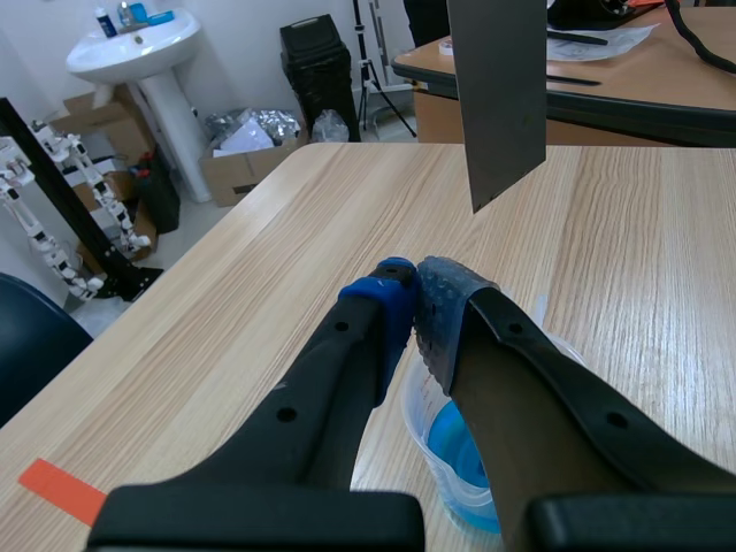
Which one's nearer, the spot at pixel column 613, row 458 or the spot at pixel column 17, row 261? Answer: The spot at pixel column 613, row 458
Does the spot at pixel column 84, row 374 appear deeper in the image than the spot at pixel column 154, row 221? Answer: No
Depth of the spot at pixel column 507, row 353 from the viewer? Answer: Approx. 8.6 cm
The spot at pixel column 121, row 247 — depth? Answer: Approx. 191.6 cm
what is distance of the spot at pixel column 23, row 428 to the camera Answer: Approx. 37.5 cm
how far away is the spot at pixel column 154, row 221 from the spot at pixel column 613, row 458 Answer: Approx. 238.4 cm
